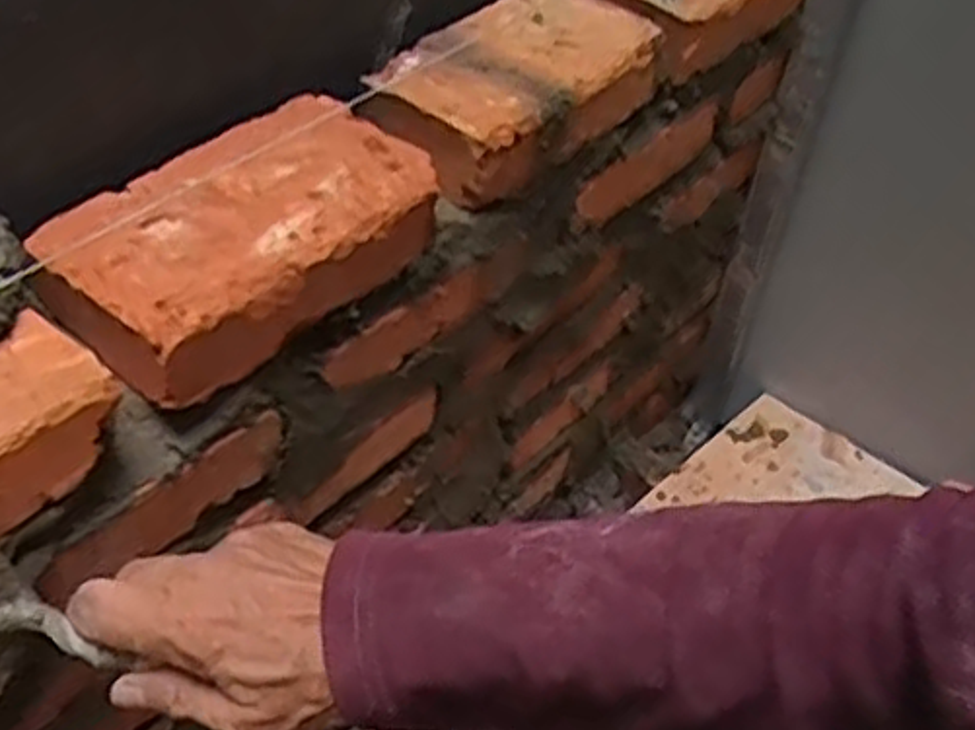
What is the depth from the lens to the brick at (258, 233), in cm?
54.5
